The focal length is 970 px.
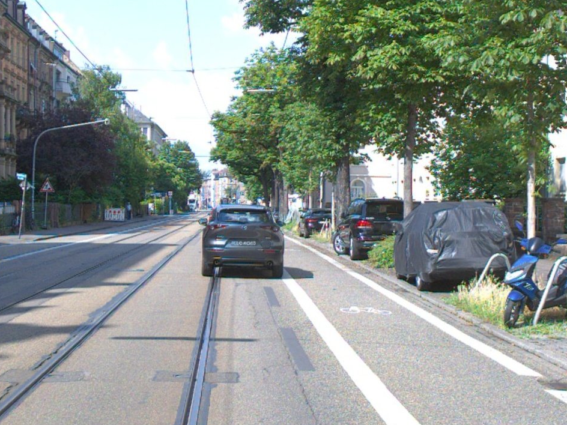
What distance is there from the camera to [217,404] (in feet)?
24.4

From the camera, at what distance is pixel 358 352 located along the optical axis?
34.5ft

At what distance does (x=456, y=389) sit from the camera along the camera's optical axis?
8.60m

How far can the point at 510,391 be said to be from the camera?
872cm

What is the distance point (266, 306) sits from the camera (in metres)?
14.9

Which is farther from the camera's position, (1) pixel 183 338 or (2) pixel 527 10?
(2) pixel 527 10

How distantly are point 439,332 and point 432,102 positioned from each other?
15.0 metres

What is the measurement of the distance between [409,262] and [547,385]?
11.3 metres

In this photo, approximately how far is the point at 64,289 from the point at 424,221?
7.09 metres

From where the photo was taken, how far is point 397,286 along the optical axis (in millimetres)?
20134

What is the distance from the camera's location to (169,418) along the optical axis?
7.08 meters

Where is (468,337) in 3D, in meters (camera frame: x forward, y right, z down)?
(12.43, 2.35, 1.51)

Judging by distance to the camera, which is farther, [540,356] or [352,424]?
[540,356]

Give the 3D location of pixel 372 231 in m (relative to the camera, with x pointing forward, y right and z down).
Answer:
(27.87, 2.54, 0.51)

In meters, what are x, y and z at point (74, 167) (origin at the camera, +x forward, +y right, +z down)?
(70.09, -15.22, -3.15)

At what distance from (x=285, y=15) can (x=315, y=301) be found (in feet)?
66.1

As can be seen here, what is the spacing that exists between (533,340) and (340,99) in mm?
25657

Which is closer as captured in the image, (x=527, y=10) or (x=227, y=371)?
(x=227, y=371)

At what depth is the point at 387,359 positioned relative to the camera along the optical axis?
10.1 m

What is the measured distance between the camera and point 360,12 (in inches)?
962

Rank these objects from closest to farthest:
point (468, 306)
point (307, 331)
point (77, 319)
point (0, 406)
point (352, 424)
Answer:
point (352, 424) → point (0, 406) → point (307, 331) → point (77, 319) → point (468, 306)

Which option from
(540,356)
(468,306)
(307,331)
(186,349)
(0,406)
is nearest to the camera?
(0,406)

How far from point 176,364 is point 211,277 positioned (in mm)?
11432
